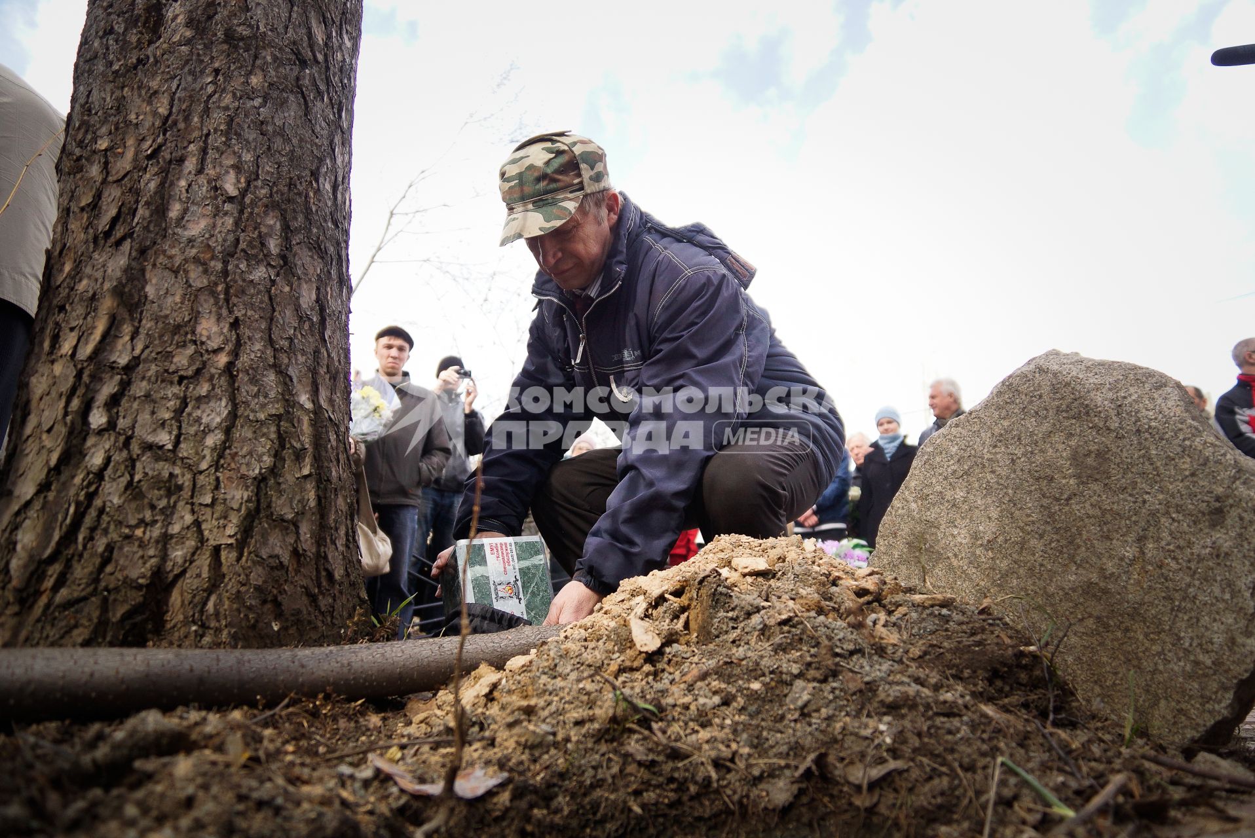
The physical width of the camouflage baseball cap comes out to 18 centimetres.
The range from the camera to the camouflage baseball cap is 175 centimetres.
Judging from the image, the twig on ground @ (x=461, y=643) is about 36 centimetres long.
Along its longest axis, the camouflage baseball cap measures 26 centimetres.
